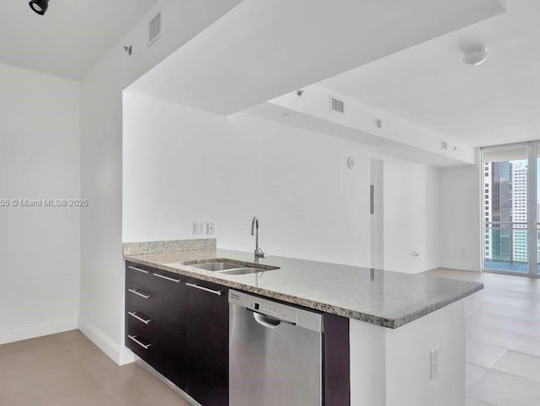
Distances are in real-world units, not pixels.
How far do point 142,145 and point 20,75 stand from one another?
5.32ft

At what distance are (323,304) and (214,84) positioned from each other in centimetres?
197

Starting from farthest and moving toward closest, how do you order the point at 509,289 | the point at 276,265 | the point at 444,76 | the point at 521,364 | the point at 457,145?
the point at 457,145 > the point at 509,289 > the point at 444,76 > the point at 521,364 > the point at 276,265

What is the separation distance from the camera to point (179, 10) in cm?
209

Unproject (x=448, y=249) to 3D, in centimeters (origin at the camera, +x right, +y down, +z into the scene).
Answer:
(406, 106, 798)

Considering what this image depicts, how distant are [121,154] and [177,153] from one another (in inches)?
19.1

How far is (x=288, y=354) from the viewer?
1.47 metres

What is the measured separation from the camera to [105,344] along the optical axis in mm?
3024

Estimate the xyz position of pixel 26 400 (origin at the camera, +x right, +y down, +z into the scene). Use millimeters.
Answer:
(-1594, 1290, 2272)

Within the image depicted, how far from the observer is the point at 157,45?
2335 millimetres

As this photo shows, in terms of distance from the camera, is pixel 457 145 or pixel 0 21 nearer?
pixel 0 21

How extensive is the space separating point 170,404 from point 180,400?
0.25ft

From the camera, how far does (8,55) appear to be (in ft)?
10.2

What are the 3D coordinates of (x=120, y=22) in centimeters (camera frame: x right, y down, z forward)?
(-113, -136, 262)

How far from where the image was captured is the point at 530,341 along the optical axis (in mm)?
3355

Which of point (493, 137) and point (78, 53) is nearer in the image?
point (78, 53)

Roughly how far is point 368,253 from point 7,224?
15.3 ft

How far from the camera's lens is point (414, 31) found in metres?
1.92

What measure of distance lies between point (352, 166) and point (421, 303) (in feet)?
13.2

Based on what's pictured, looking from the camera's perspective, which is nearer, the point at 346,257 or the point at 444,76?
the point at 444,76

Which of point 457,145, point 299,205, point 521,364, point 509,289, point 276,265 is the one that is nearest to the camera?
point 276,265

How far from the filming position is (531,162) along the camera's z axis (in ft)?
22.8

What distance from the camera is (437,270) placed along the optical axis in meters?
7.63
